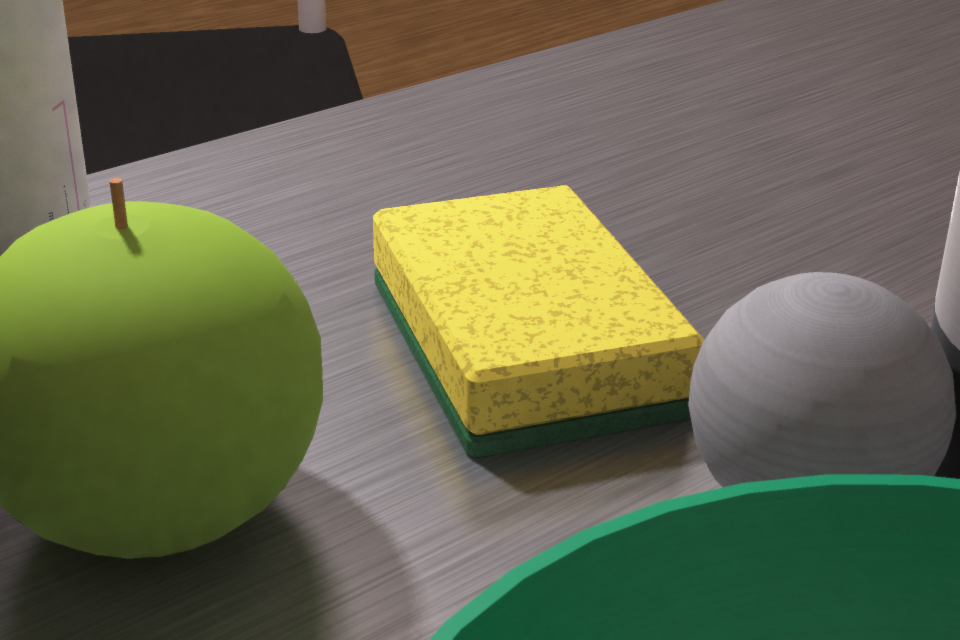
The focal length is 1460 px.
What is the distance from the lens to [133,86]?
1363 millimetres

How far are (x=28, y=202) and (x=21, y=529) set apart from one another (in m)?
0.089

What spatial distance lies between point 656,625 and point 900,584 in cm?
4.6

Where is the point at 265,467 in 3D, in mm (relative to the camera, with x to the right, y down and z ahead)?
(-43, 30, 294)

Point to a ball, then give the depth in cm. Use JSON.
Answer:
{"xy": [821, 384], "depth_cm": 29.3}

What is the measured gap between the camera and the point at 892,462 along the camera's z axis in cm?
29.5

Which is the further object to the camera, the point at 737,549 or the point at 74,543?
the point at 74,543

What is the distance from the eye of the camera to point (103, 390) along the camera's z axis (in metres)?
0.274

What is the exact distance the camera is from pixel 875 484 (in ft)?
0.842

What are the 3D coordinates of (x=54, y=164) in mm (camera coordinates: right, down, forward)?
(-109, -40, 373)

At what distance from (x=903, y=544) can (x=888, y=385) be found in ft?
0.146

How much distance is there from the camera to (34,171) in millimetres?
367

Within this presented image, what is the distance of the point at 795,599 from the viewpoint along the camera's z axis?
256 mm

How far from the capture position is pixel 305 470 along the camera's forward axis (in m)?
0.344

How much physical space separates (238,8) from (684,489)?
2.796 metres

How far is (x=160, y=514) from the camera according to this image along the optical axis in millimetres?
285

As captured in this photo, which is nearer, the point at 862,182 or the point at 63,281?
the point at 63,281
